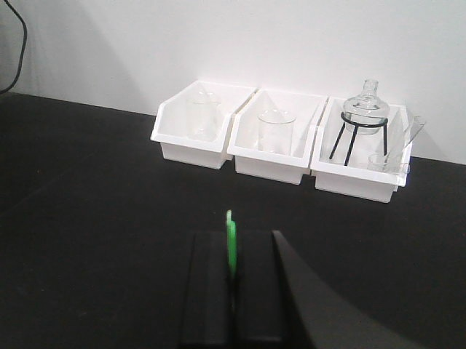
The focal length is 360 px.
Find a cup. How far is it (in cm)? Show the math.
Location: (275, 123)
Edge pixels: (259, 128), (292, 133)
Size in the image = sqrt((292 - 259)**2 + (133 - 128)**2) = 33 px
Physical size ~ 6.6 cm
Depth = focal length * physical size / size in the image = 360 * 6.6 / 33 = 72.0 cm
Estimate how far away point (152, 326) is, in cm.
41.9
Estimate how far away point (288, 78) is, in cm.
81.4
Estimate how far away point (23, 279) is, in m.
0.477
